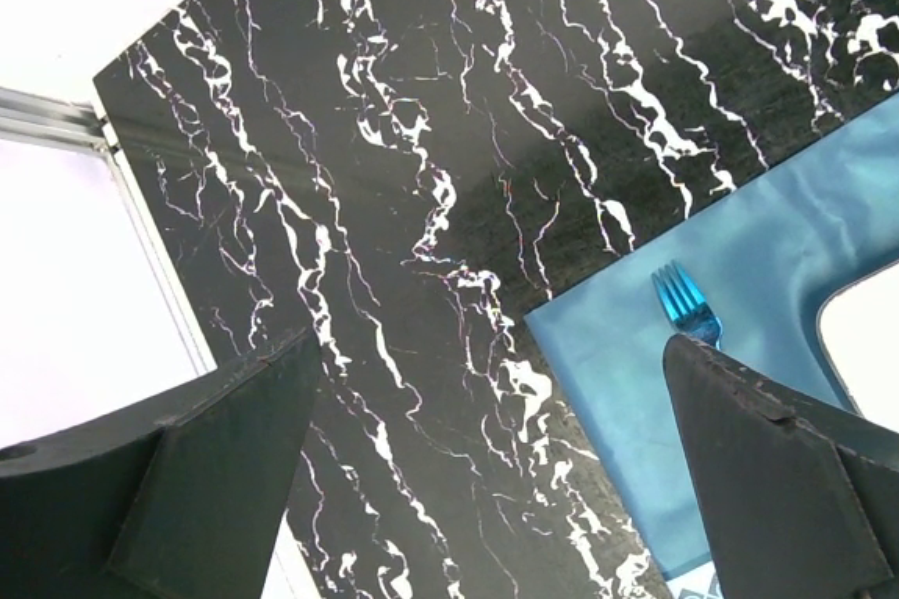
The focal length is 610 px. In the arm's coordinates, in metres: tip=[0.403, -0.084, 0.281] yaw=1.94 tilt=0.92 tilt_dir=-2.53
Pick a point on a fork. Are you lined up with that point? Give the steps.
Fork: pixel (682, 302)
Spot straight below the gripper: (615, 307)
Error right in the image ≈ 0.043 m
Error up in the image ≈ 0.004 m
Image right, in the arm's axes = (cos(yaw), sin(yaw)) = (cos(1.94), sin(1.94)) = (-0.361, 0.933)
Image up, in the arm's axes = (-sin(yaw), cos(yaw)) = (-0.933, -0.361)
Move = error right × image right + error up × image up = 0.043 × (-0.361, 0.933) + 0.004 × (-0.933, -0.361) = (-0.019, 0.039) m
Goal = tip + move = (0.403, -0.084) + (-0.019, 0.039) = (0.384, -0.045) m
Length of the move = √((-0.019)² + 0.039²) = 0.043 m
Lined up (within 0.02 m)? 0.043 ≥ 0.02, so no
